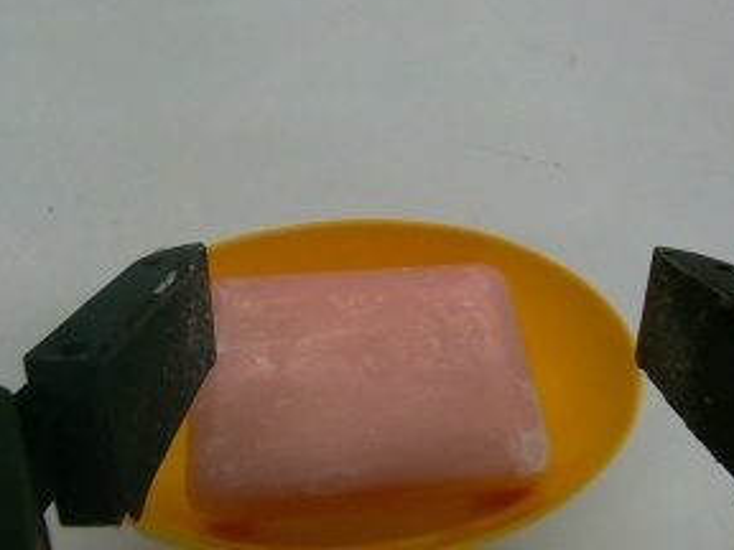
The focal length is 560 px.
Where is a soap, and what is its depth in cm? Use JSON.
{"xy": [365, 398], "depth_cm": 11.7}
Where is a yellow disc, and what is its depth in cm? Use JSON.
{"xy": [577, 334], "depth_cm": 13.9}
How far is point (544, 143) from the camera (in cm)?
23.7
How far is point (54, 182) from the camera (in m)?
0.205
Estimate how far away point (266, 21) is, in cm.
26.3
